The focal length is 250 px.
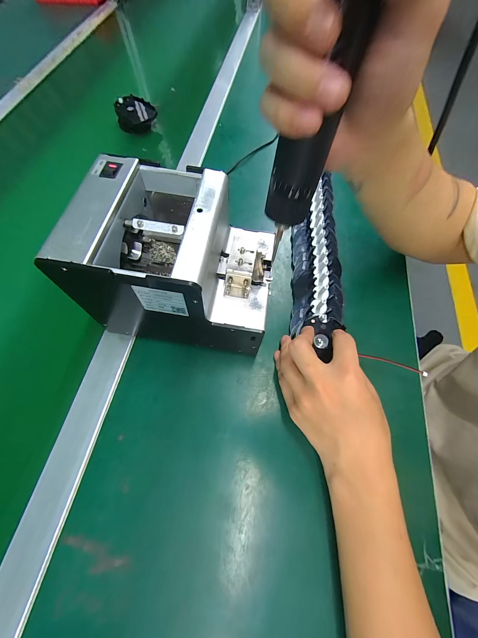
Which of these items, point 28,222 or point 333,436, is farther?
point 28,222

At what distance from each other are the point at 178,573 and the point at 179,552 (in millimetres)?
14

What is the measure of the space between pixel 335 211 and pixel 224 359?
0.917 feet

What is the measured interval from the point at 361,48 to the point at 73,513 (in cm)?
40.1

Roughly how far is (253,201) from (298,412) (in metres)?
0.34

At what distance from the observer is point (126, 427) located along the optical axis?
0.887 ft

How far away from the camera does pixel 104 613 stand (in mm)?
211

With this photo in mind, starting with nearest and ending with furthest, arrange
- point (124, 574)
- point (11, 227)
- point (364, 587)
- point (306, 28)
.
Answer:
point (306, 28), point (364, 587), point (124, 574), point (11, 227)

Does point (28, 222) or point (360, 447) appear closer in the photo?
point (360, 447)

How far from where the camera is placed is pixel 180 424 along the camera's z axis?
279mm

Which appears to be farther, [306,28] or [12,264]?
[12,264]

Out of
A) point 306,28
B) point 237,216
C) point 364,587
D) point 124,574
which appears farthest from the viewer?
point 237,216

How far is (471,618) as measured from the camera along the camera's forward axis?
1.264ft

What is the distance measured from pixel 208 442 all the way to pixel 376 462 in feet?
0.52

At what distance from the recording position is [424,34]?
11.4 cm

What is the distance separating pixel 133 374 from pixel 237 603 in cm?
22.7

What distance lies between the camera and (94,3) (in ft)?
2.50

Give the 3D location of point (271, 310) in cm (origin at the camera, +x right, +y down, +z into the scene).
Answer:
(4.3, -1.1, 33.6)

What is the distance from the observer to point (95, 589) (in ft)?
0.71

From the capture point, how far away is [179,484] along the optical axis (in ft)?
0.83

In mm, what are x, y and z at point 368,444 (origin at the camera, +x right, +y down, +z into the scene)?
(107, 105, 212)

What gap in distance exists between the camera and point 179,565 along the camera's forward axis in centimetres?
22.6

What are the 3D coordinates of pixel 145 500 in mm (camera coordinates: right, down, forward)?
(-90, 175, 246)
